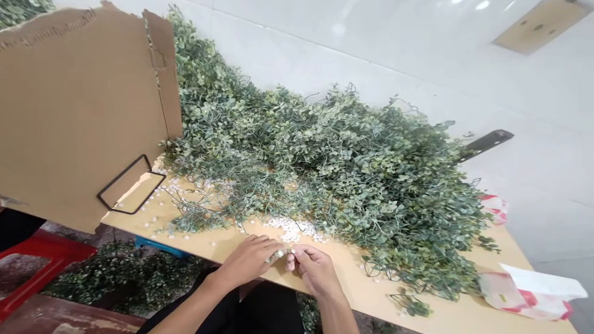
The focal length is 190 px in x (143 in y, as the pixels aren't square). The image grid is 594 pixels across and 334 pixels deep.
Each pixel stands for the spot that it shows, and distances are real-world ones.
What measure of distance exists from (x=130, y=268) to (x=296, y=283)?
37.72 inches

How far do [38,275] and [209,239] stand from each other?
2.970 ft

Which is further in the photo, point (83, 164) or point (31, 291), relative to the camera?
point (31, 291)

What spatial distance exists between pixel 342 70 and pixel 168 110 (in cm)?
48.3

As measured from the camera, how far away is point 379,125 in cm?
55.9

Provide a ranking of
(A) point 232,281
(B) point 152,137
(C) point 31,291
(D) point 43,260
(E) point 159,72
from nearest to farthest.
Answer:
(A) point 232,281, (E) point 159,72, (B) point 152,137, (C) point 31,291, (D) point 43,260

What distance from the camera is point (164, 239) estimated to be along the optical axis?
325 mm

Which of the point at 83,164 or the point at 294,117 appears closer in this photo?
the point at 83,164

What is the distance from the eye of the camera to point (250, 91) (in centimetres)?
59.8

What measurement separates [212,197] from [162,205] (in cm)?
11.5

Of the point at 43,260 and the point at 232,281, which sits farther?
the point at 43,260

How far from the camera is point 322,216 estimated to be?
0.501 m

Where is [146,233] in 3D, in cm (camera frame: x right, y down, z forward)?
(-30.0, 17.5, 31.7)

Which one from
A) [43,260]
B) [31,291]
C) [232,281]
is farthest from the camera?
[43,260]

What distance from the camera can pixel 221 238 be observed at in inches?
14.59

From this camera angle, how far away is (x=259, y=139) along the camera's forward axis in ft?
1.899

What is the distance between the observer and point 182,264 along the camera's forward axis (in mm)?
820

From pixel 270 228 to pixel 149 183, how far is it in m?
0.327

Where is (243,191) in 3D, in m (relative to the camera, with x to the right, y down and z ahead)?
(-0.126, 0.077, 0.433)

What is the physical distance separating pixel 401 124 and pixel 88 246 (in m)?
1.486

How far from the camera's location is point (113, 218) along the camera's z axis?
0.313m

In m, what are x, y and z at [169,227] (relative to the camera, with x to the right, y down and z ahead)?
(-0.245, 0.154, 0.317)

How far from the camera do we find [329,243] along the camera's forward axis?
18.83 inches
